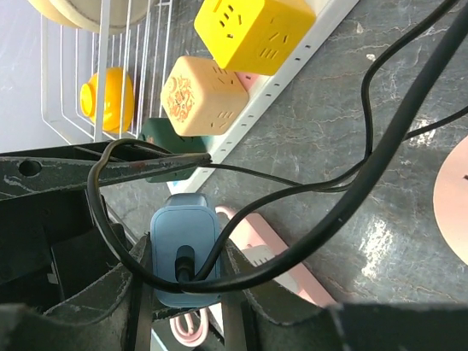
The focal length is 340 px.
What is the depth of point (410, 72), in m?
0.23
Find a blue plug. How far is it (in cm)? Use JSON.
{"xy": [184, 225], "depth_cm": 13.3}
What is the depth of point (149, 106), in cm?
53.3
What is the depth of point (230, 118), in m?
0.32
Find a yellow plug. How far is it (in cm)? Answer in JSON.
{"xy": [250, 30], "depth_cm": 23.5}
